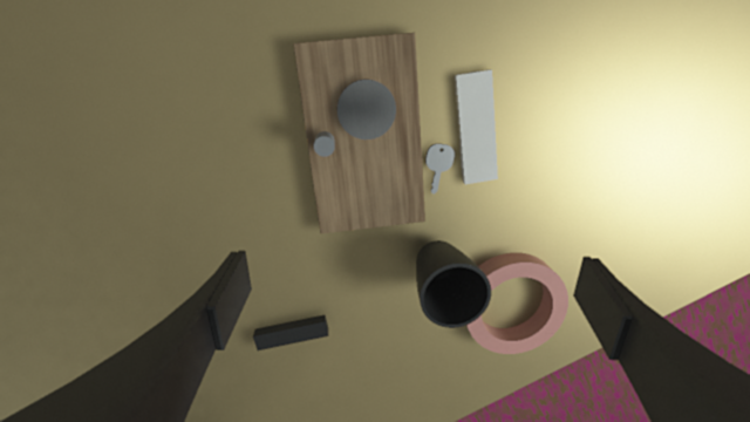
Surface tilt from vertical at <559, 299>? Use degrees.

88

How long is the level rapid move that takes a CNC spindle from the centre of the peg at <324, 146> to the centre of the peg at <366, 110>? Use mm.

45

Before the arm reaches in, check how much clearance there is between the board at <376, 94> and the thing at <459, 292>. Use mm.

26

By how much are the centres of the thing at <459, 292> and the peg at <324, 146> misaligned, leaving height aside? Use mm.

169

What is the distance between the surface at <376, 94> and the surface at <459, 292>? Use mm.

204

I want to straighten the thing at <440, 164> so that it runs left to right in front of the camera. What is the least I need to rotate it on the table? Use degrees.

82

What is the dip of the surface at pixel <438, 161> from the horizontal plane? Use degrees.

0

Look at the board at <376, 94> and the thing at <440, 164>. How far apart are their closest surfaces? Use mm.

6

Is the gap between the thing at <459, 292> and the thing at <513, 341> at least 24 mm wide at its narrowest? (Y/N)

N.

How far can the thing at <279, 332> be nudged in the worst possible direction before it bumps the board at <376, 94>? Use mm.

98

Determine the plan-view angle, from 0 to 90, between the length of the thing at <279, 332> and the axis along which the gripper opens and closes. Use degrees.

10

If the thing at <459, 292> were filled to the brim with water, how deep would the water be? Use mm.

69

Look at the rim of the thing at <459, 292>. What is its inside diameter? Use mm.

58

